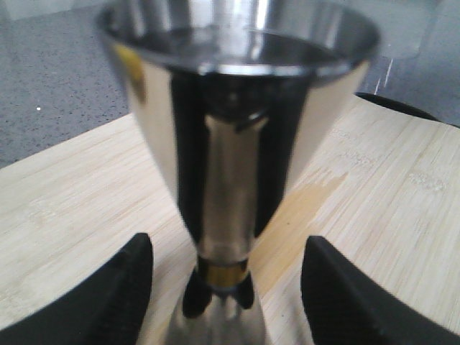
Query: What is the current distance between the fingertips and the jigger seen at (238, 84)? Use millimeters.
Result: Around 67 millimeters to the jigger seen at (238, 84).
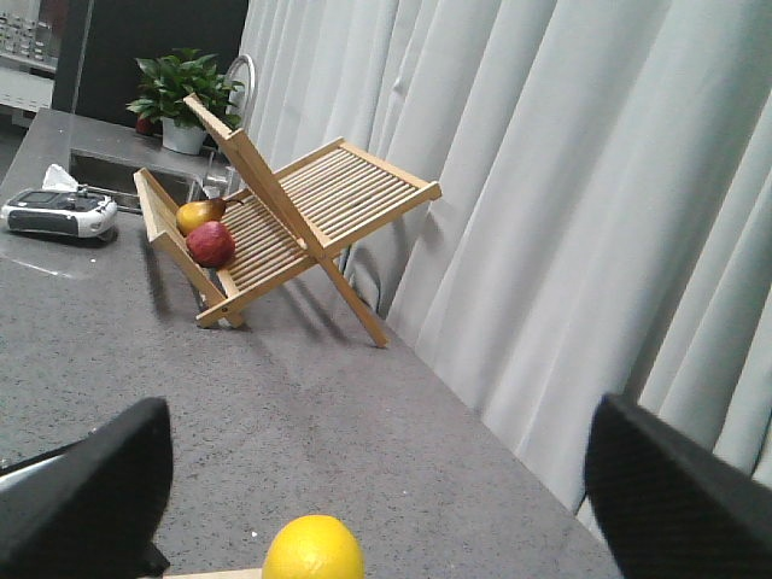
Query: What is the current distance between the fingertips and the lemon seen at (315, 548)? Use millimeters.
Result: Around 293 millimeters to the lemon seen at (315, 548).
